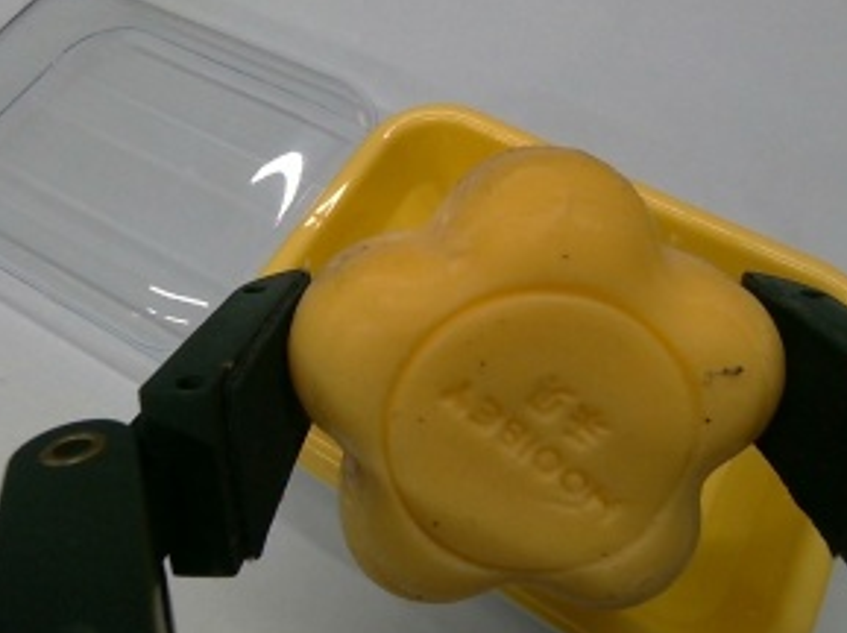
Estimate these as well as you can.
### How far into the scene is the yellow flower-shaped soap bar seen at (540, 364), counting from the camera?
0.069 meters

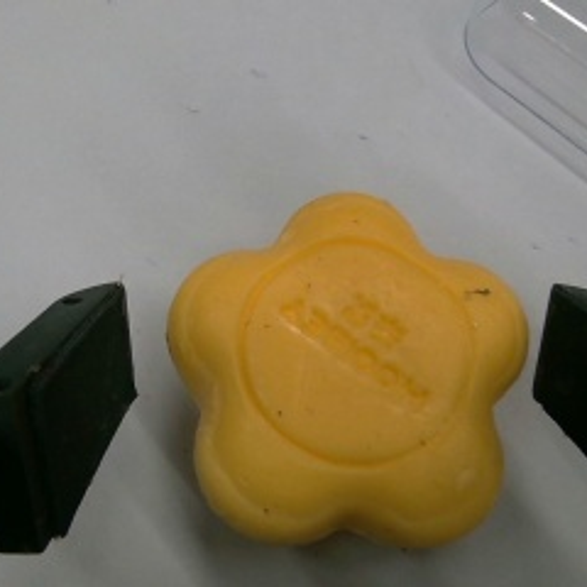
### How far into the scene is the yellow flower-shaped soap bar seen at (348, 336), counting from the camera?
0.085 meters

